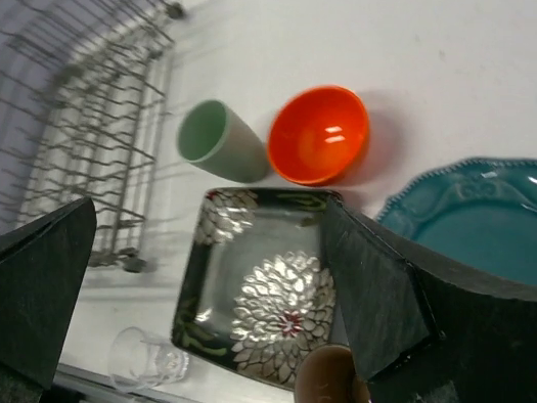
The black square flowered plate at pixel (256, 304) is where the teal plate at pixel (472, 210) has to end up. Which way does it move, left or right?
left
Looking at this image, if the gripper moves 11 centimeters forward, will the fingertips travel beyond the black square flowered plate at pixel (256, 304)?
yes
For a robot that picked up the bowl at pixel (319, 131), which way would it carry it to reach the teal plate at pixel (472, 210), left or right in the frame?
right
